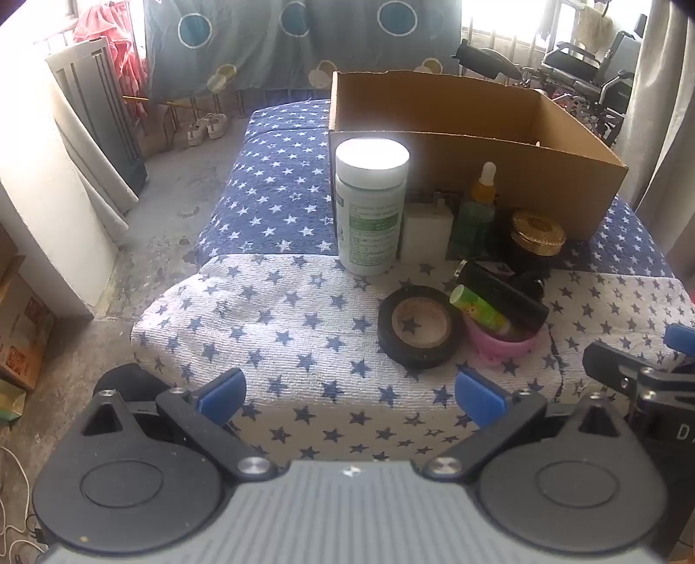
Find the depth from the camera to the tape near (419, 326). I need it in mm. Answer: The depth is 247 mm.
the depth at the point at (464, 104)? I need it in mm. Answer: Roughly 386 mm from the viewpoint.
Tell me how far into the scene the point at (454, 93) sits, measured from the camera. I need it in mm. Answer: 374 mm from the camera.
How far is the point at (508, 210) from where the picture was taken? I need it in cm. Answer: That's 29.0 cm.
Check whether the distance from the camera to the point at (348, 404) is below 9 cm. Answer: Nope.
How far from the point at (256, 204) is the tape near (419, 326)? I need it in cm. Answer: It's about 22.9 cm.
